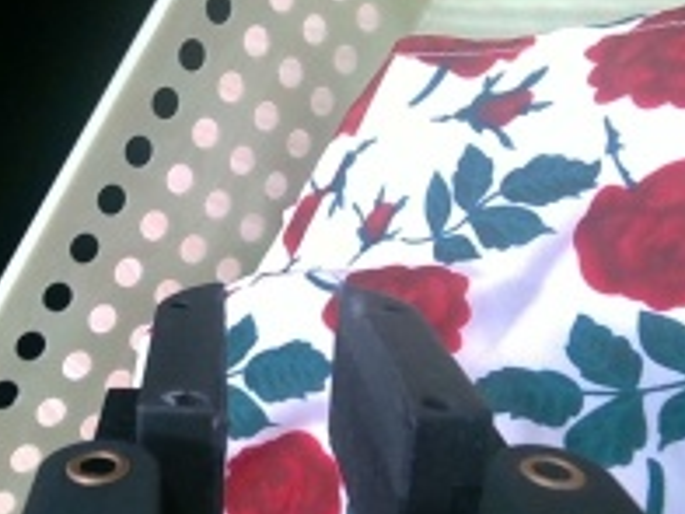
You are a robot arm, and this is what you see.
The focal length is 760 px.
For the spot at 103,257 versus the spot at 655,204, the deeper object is the spot at 103,257.
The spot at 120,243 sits 206mm from the camera.
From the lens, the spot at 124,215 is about 205mm away.
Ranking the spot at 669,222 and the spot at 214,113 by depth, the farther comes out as the spot at 214,113.
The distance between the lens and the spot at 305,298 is 183mm.
